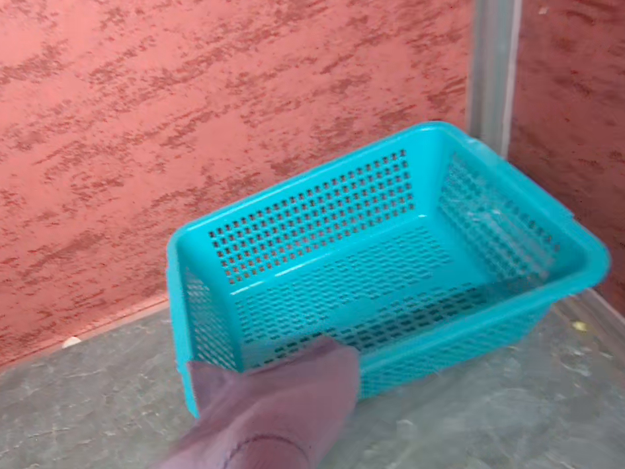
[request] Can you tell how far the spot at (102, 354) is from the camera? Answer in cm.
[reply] Roughly 55.5 cm
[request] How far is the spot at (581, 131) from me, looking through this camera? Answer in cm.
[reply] Roughly 49.7 cm
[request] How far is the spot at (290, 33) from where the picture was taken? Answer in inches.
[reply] Roughly 18.9 in
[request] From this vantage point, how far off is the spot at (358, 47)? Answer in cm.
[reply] Roughly 51.4 cm
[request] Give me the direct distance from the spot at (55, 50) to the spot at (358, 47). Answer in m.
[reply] Roughly 0.310 m
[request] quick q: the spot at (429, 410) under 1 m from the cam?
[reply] Yes
